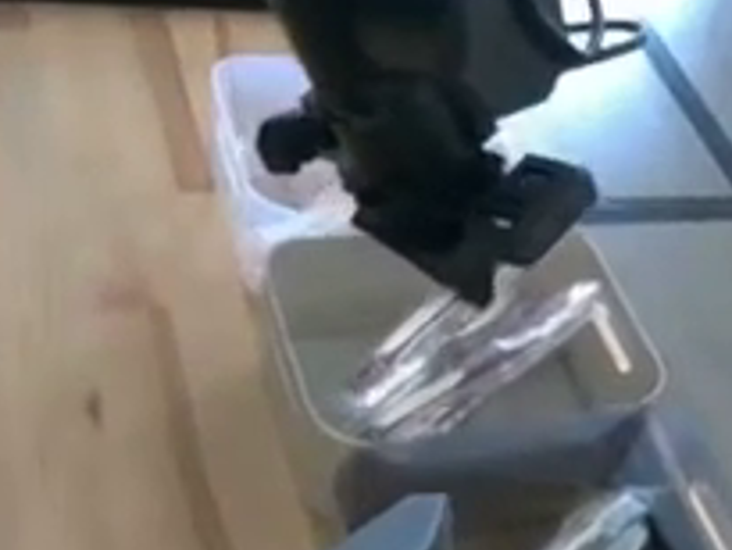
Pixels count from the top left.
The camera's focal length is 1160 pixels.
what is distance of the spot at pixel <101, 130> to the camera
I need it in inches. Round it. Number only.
31
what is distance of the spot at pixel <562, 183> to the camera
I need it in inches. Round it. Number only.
20
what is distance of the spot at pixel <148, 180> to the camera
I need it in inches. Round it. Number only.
30
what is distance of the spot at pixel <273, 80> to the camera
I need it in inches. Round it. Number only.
30
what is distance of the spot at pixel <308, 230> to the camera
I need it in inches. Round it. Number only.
26
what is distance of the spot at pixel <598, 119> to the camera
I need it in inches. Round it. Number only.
96
